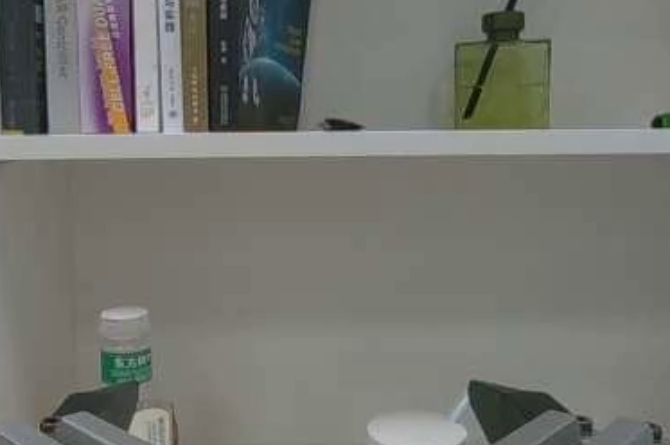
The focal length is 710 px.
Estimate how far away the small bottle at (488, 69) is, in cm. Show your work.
Real size: about 8.7 cm
Edge pixels: (455, 69), (548, 69)
Apparent size = 548 - 455 = 93 px
Distance = focal length * real size / apparent size = 710 * 8.7 / 93 = 66.4 cm
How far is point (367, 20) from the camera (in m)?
0.74
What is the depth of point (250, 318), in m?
0.78
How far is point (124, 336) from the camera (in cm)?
56.2
